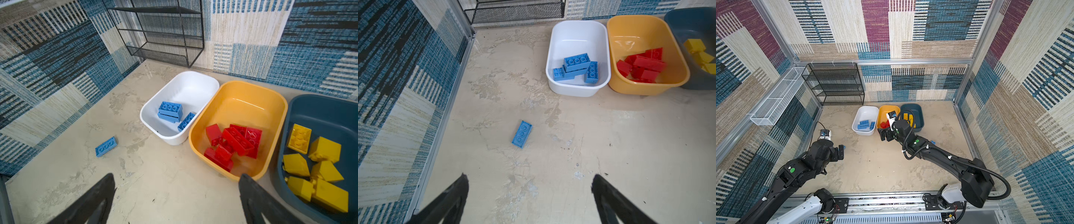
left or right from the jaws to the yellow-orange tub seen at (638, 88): Right.
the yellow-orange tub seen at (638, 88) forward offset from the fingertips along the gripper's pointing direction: 23 centimetres.
